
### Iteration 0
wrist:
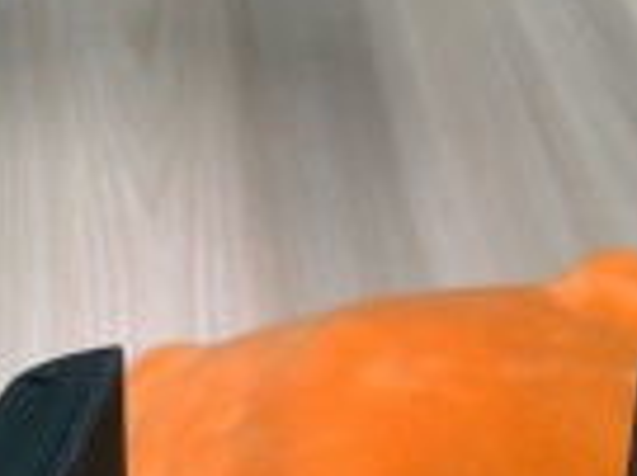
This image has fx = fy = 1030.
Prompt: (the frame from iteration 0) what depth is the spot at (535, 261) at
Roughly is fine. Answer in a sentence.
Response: Its depth is about 0.29m.


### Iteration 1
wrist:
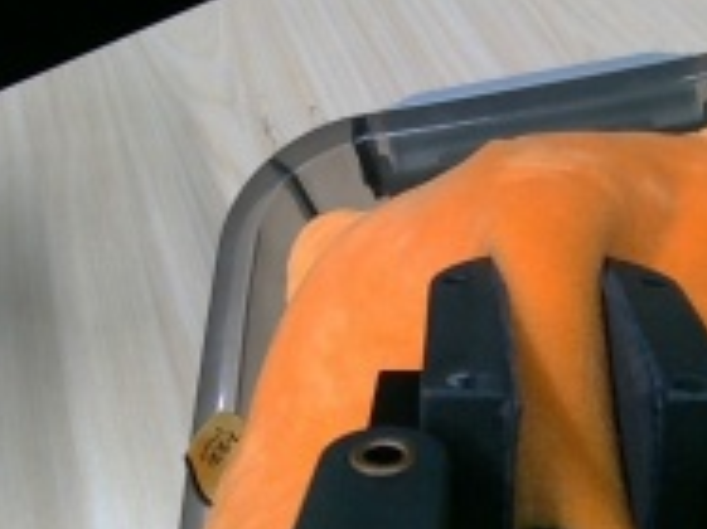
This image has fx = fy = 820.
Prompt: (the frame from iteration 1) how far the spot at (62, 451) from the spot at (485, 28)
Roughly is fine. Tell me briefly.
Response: approx 0.28m

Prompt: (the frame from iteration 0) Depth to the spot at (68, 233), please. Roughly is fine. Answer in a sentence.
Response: The camera is 0.31m from the spot at (68, 233).

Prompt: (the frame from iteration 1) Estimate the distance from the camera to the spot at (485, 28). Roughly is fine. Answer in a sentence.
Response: Its depth is about 0.42m.

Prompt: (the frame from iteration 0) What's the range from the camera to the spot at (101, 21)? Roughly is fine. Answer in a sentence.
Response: The spot at (101, 21) sits about 0.38m away.

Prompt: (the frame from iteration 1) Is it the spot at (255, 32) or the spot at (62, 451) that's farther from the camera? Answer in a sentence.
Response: That's the spot at (255, 32).

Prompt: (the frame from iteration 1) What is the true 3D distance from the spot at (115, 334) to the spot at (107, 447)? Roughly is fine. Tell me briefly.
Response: About 0.05m.

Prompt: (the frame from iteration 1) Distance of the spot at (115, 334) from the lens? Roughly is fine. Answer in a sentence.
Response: It's roughly 0.37m from the lens.

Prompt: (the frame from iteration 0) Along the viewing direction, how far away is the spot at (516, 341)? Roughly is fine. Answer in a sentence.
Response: Its depth is about 0.16m.

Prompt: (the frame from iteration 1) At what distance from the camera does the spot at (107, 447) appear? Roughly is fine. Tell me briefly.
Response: Depth: 0.34m.

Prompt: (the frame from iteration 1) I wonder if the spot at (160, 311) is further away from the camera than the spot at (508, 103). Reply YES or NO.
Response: YES

